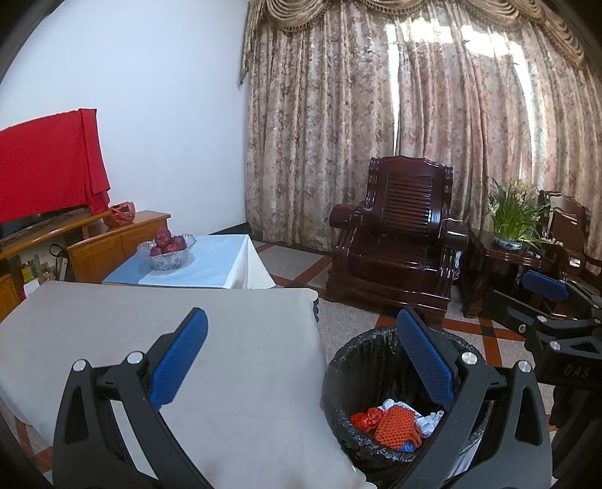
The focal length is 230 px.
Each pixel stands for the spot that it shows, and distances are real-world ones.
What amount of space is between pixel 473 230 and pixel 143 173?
2.77 meters

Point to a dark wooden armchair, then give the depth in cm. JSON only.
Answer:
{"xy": [402, 240], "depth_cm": 169.0}

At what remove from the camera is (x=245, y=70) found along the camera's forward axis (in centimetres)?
215.4

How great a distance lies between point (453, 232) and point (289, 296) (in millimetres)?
930

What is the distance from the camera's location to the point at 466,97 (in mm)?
1257

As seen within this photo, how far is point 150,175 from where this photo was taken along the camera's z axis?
1.62 m

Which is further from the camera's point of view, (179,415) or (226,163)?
(226,163)

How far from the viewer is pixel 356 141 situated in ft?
6.31

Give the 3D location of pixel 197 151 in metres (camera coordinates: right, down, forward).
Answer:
(-1.069, -0.970, 2.026)

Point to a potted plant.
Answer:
(513, 214)

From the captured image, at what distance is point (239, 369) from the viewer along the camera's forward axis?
394 millimetres

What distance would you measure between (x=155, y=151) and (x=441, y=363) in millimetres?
2227

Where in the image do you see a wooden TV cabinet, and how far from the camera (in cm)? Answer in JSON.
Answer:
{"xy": [123, 240], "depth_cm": 116.4}

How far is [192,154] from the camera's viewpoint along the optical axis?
1.97 meters

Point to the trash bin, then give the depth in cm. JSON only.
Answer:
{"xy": [338, 383], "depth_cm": 33.7}

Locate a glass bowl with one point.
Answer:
[167,255]

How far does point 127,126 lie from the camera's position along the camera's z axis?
1274 millimetres

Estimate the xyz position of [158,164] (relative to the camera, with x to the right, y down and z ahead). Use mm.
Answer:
(-1286, -733, 1664)

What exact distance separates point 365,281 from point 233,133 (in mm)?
2205

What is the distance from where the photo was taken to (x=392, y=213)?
5.733 ft

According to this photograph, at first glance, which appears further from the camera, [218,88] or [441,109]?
[218,88]

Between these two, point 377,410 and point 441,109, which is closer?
point 377,410

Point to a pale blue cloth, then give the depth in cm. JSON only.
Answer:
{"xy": [221, 263], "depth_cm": 86.6}
